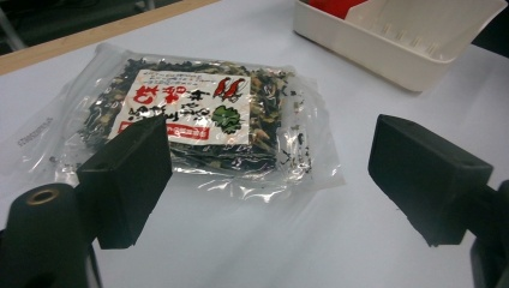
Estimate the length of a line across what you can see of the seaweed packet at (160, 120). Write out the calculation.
True span ≈ 27.8 cm
Endpoints: (42, 110), (330, 135)
Span in pixels = √((330 - 42)² + (135 - 110)²) = 289 px
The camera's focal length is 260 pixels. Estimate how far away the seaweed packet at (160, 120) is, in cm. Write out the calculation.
Depth = focal length × true span / span in pixels = 260 × 27.8 / 289 = 25.0 cm
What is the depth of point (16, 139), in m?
0.21
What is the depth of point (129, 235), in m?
0.07
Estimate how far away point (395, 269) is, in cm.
19.2
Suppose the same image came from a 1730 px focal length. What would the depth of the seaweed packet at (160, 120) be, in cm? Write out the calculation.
Depth = focal length × true span / span in pixels = 1730 × 27.8 / 289 = 166.4 cm
